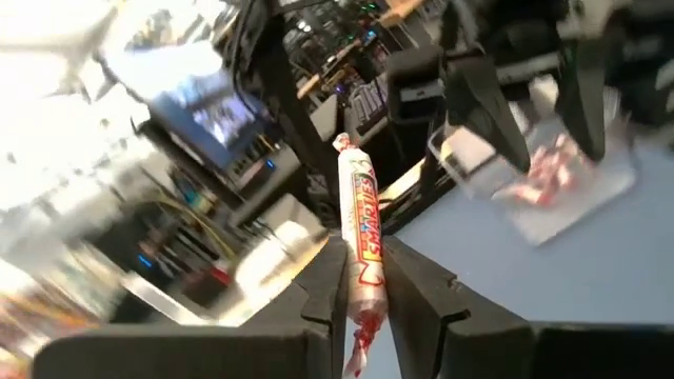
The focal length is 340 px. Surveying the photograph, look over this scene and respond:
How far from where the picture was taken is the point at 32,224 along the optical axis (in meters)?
3.782

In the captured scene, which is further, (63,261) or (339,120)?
(63,261)

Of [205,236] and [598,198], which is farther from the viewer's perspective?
[205,236]

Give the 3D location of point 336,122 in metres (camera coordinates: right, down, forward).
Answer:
(-0.010, -0.222, 1.077)

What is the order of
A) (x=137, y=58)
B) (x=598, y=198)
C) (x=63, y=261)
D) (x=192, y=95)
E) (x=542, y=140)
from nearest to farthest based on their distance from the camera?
(x=598, y=198), (x=542, y=140), (x=137, y=58), (x=192, y=95), (x=63, y=261)

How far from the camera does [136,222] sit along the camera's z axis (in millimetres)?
4204

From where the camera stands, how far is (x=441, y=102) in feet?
0.882

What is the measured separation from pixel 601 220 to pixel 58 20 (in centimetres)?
470.6

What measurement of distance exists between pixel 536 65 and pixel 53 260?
503.5 centimetres

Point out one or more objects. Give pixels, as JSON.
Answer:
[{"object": "clear plastic bin", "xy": [591, 200]}]

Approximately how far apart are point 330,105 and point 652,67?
3.672 feet

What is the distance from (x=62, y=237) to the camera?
3.895 meters

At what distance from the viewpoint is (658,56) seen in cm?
22.3

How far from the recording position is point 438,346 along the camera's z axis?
2.54 inches

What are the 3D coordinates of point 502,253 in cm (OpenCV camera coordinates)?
(19.4, 7.2, 40.4)

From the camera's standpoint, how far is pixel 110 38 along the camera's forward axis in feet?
11.983

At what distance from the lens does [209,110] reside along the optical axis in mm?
1065

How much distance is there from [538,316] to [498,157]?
0.289 metres
